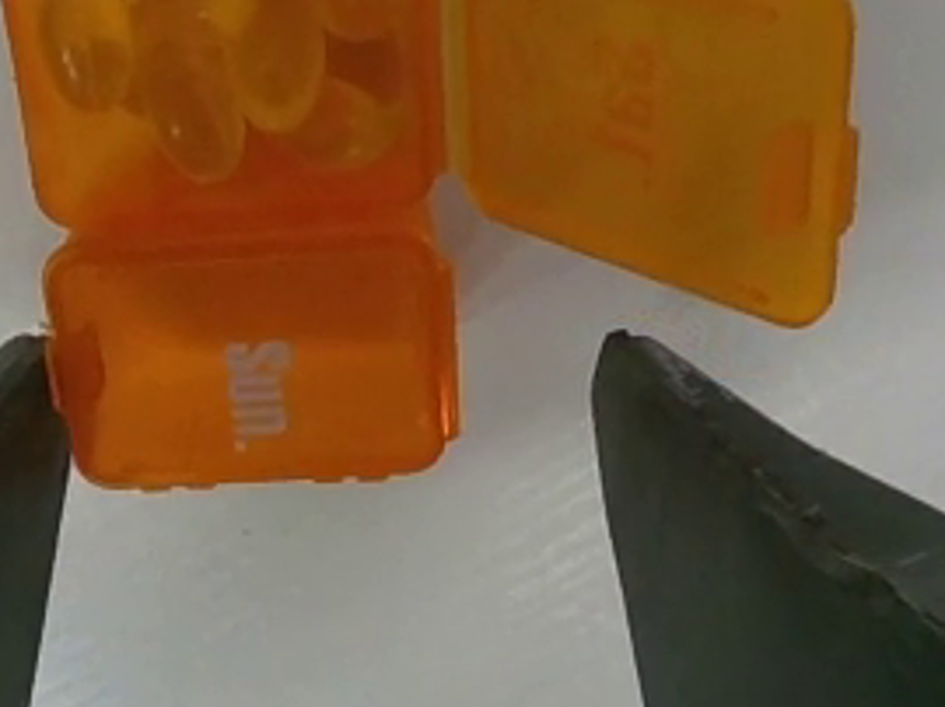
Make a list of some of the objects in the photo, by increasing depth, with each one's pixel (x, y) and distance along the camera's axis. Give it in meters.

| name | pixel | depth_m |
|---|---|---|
| yellow capsule | [183, 82] | 0.126 |
| yellow capsule | [344, 131] | 0.126 |

